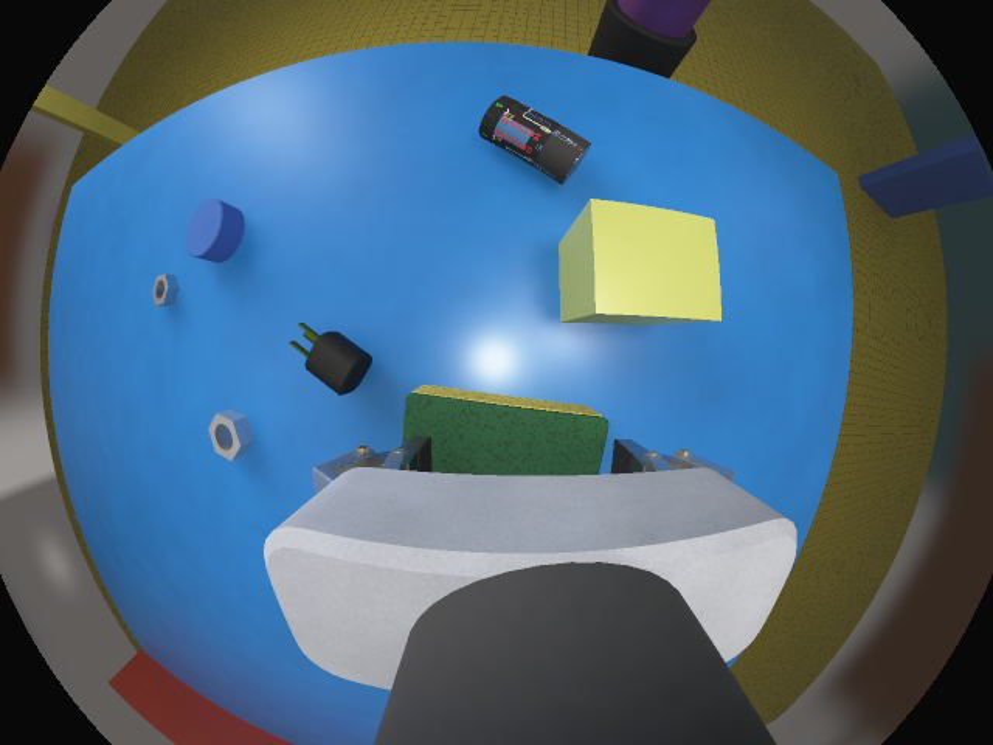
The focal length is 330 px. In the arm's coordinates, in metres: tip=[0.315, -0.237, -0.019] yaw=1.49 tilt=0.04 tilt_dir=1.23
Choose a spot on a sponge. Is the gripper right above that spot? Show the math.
Sponge: pixel (505, 433)
Going straight down, the gripper lands at: (521, 455)
Offset right in the picture ~ -0.008 m
Offset up in the picture ~ 0.011 m
Picture right, in the arm's axes = (cos(yaw), sin(yaw)) = (cos(1.49), sin(1.49)) = (0.081, 0.997)
Picture up, in the arm's axes = (-sin(yaw), cos(yaw)) = (-0.997, 0.081)
Move = offset right * picture right + offset up * picture up = -0.008 * (0.081, 0.997) + 0.011 * (-0.997, 0.081) = (-0.012, -0.007) m
New position = tip + move = (0.315, -0.237) + (-0.012, -0.007) = (0.303, -0.244) m
Length of the move = sqrt((-0.012)**2 + (-0.007)**2) = 0.014 m
Lined up (within 0.02 m)? 0.014 < 0.02, so yes
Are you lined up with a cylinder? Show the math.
Cylinder: pixel (214, 230)
Going straight down, the gripper lands at: (521, 455)
Offset right in the picture ~ -0.211 m
Offset up in the picture ~ 0.137 m
Picture right, in the arm's axes = (cos(yaw), sin(yaw)) = (cos(1.49), sin(1.49)) = (0.081, 0.997)
Picture up, in the arm's axes = (-sin(yaw), cos(yaw)) = (-0.997, 0.081)
Move = offset right * picture right + offset up * picture up = -0.211 * (0.081, 0.997) + 0.137 * (-0.997, 0.081) = (-0.154, -0.199) m
New position = tip + move = (0.315, -0.237) + (-0.154, -0.199) = (0.161, -0.436) m
Length of the move = sqrt((-0.154)**2 + (-0.199)**2) = 0.252 m
Lined up (within 0.02 m)? 0.252 >= 0.02, so no
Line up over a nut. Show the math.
Nut: pixel (224, 438)
Going straight down, the gripper lands at: (521, 455)
Offset right in the picture ~ -0.221 m
Offset up in the picture ~ -0.015 m (measured parallel to the ground, though from here the point appears above the landing spot)
Picture right, in the arm's axes = (cos(yaw), sin(yaw)) = (cos(1.49), sin(1.49)) = (0.081, 0.997)
Picture up, in the arm's axes = (-sin(yaw), cos(yaw)) = (-0.997, 0.081)
Move = offset right * picture right + offset up * picture up = -0.221 * (0.081, 0.997) + (-0.015) * (-0.997, 0.081) = (-0.003, -0.222) m
New position = tip + move = (0.315, -0.237) + (-0.003, -0.222) = (0.312, -0.459) m
Length of the move = sqrt((-0.003)**2 + (-0.222)**2) = 0.222 m
Lined up before the move (within 0.02 m)? 0.222 >= 0.02, so no
